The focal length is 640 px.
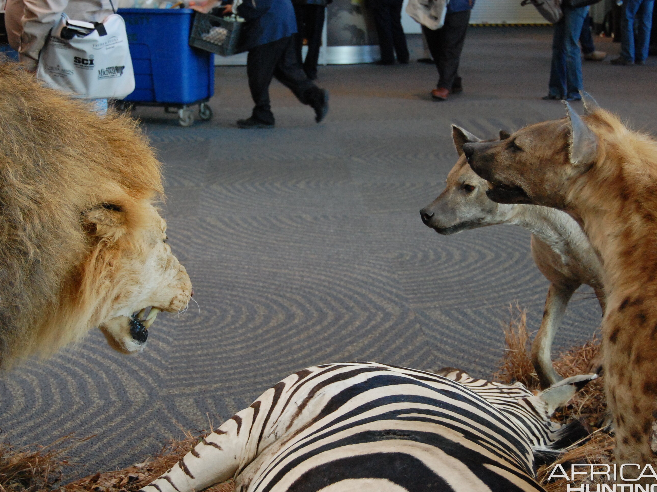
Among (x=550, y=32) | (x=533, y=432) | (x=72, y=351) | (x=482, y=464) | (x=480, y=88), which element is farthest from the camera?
(x=550, y=32)

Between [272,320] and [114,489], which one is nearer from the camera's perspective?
[114,489]

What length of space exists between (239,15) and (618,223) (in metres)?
5.99

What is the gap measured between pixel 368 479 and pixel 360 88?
9.41 m

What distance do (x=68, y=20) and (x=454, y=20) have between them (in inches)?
220

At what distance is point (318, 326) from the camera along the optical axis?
134 inches

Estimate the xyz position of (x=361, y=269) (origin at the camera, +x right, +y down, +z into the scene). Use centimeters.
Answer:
(21, 15, 408)

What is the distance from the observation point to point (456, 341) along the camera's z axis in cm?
326

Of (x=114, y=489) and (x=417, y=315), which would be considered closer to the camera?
(x=114, y=489)

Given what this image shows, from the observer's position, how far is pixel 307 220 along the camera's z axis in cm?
493

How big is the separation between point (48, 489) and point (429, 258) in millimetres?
2775

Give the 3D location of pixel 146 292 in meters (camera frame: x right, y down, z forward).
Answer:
(-0.55, 0.14, 1.90)

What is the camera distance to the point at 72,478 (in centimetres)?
232

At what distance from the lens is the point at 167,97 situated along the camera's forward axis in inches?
290

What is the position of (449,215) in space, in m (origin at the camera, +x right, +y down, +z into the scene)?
(0.48, -0.12, 2.57)

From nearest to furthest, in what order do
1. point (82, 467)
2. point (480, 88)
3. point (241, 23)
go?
point (82, 467)
point (241, 23)
point (480, 88)

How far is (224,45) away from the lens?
6.99 meters

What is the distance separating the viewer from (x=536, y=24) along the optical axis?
19903 mm

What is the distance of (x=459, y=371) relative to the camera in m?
2.51

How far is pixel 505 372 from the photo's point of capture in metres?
2.89

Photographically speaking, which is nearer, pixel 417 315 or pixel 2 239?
pixel 2 239

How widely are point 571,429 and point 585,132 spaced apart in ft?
3.41

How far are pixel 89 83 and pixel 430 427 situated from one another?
332 centimetres
